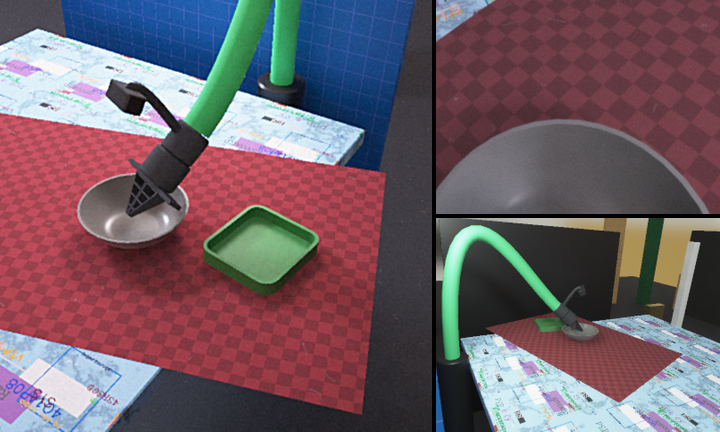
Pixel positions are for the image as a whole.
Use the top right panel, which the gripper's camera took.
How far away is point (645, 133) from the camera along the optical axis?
20.3cm

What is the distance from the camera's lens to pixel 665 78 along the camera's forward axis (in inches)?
8.93

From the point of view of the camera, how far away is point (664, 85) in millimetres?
223

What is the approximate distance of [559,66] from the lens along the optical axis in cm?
23.1

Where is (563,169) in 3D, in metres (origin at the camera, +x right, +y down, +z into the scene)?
(-0.009, 0.039, 0.174)

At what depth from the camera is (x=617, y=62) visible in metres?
0.233

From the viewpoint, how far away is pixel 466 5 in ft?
0.876

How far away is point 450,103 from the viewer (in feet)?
0.693

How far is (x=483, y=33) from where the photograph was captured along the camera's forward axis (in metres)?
0.248

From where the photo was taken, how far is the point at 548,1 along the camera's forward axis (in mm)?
268
